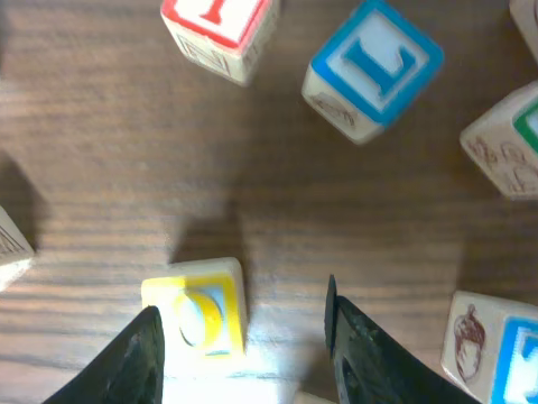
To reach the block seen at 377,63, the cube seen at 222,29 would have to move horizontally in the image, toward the right.
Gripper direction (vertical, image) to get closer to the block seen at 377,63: up.
